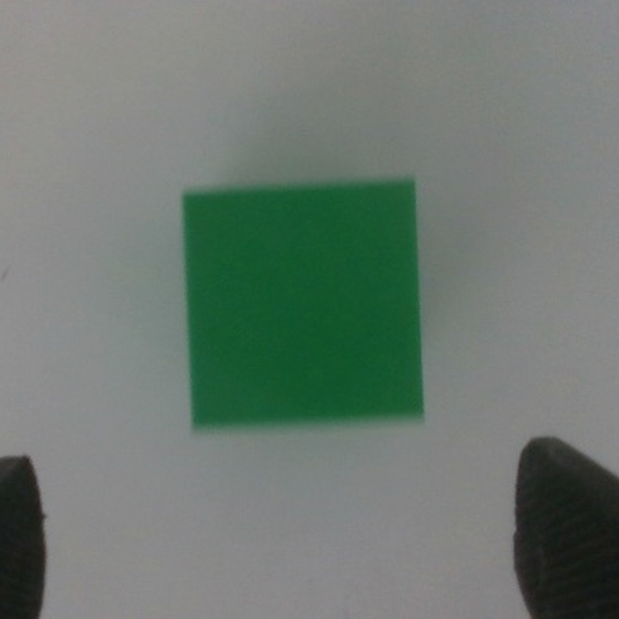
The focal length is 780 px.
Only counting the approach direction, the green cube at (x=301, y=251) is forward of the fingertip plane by 2.0 in.
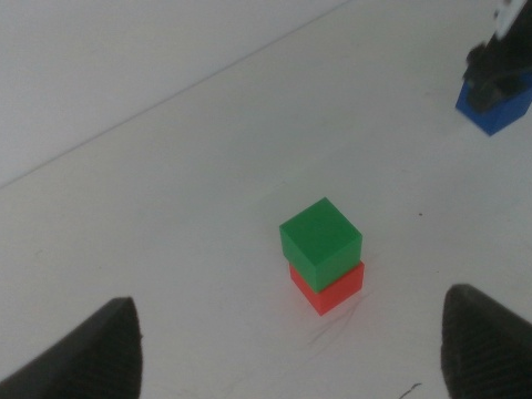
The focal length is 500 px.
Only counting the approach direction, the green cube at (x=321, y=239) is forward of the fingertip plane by 10.5 in.
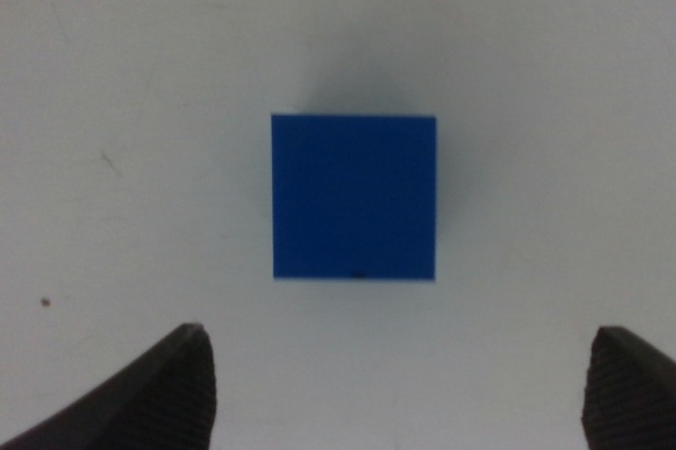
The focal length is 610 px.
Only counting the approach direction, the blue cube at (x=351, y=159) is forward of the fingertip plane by 3.2 in.
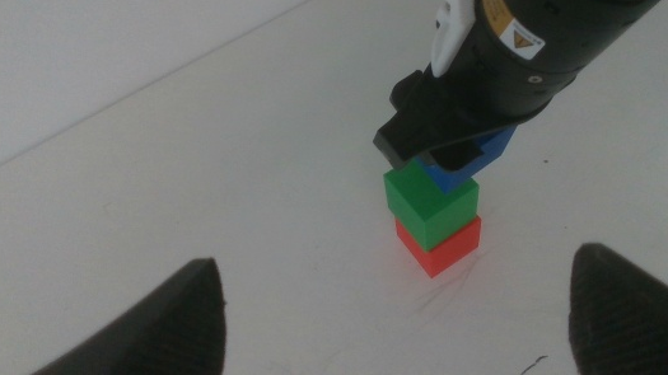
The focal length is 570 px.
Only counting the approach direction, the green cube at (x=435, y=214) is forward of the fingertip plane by 9.9 in.
